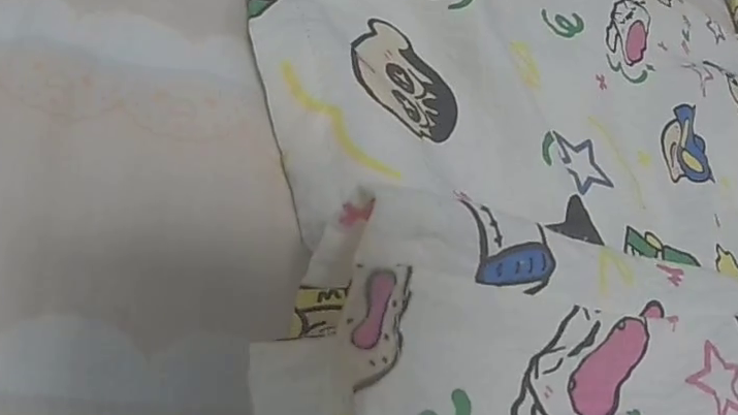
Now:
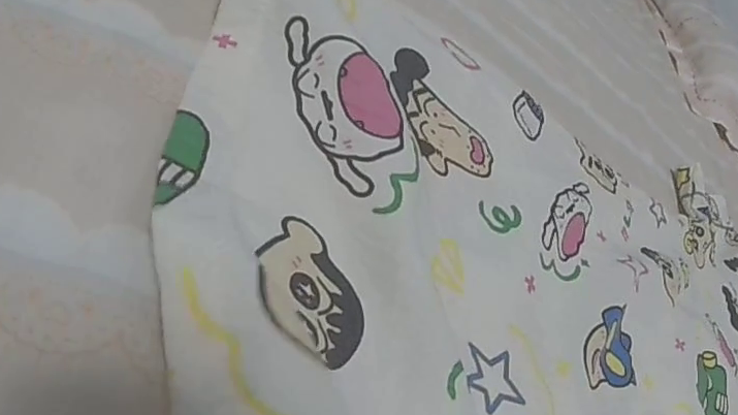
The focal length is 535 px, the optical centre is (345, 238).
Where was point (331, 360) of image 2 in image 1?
[433, 135]
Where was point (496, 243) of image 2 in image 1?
[564, 46]
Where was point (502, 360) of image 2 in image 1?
[586, 148]
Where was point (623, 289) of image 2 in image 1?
[691, 91]
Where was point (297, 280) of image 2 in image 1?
[391, 69]
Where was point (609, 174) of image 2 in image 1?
out of view
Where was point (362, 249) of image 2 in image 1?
[444, 42]
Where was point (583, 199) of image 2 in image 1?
[640, 9]
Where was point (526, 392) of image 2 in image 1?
[613, 177]
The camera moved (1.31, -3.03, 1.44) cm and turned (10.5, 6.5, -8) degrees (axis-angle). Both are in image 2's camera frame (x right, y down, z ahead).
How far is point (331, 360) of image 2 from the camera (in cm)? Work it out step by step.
In image 1: (433, 135)
Lens distortion: small
Corrected for the turn = (433, 135) rotated by (-10.5, -6.5, 8) degrees = (377, 243)
Shift in y = 243 − 360 = -117 px
Pixels from centre = 243 − 238 = 5 px
Depth = (focal length × move down − pixels from centre × move ahead) ÷ shift = (535 × (-3.03) − 5 × 1.44) ÷ (-117) = (-1621.05 − 7.2) ÷ (-117) = -1628.25 ÷ (-117) = 13.9 cm
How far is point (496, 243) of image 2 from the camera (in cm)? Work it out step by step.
In image 1: (564, 46)
Lens distortion: too large to triangulate
Depth by eye ≈ 20.6 cm
